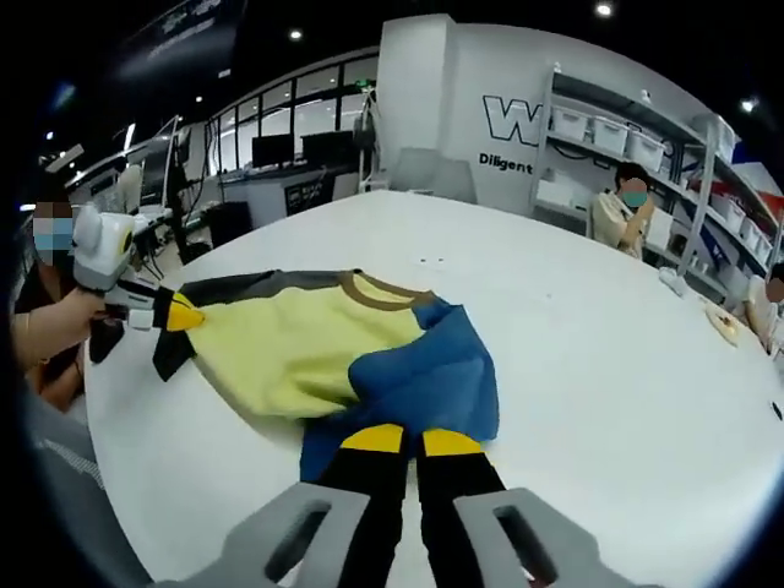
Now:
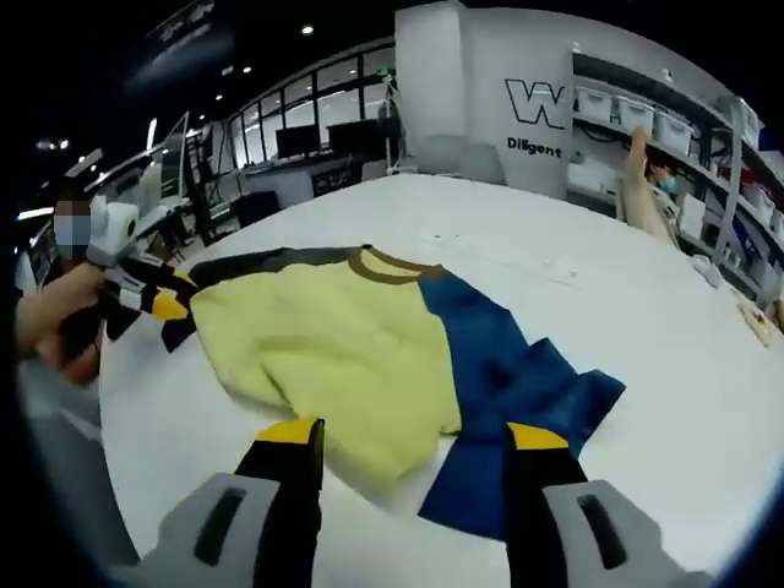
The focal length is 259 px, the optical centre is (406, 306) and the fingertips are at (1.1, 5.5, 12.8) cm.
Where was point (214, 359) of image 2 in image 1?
[222, 384]
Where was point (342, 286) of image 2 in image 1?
[338, 311]
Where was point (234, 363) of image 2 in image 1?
[244, 390]
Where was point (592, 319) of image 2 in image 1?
[561, 335]
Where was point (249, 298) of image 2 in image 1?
[248, 323]
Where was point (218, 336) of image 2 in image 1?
[222, 361]
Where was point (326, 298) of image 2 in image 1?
[324, 323]
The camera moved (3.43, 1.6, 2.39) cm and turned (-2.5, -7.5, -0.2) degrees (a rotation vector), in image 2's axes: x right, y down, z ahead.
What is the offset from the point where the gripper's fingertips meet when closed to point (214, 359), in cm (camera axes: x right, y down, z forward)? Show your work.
Match in image 1: (222, 384)
Lens distortion: too large to triangulate
Depth ≈ 20.0 cm
Right of the camera ≈ -18.9 cm
Down from the camera ≈ 5.2 cm
Offset = (right, down, depth) − fingertips = (-18.9, 5.2, 20.0) − (1.1, 5.5, 12.8) = (-20.0, -0.3, 7.2) cm
Between the fingers? no
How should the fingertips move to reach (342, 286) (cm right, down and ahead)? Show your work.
Match in image 1: (338, 311)
Lens distortion: small
With the camera's turn undone = (338, 311) rotated by (2.5, 7.5, 0.2) degrees = (373, 300)
Shift in x = 373 − 342 = 31 px
Pixels from centre = 373 − 406 = -33 px
Depth = (focal length × move right − pixels from centre × move ahead) / shift = (259 × 3.43 − (-33) × 2.39) / 31 = (888.37 − (-78.87)) / 31 = 967.24 / 31 = 31.2 cm
Right of the camera ≈ -7.9 cm
Down from the camera ≈ -2.6 cm
Offset = (right, down, depth) − fingertips = (-7.9, -2.6, 31.2) − (1.1, 5.5, 12.8) = (-9.0, -8.1, 18.4) cm
Between the fingers? no
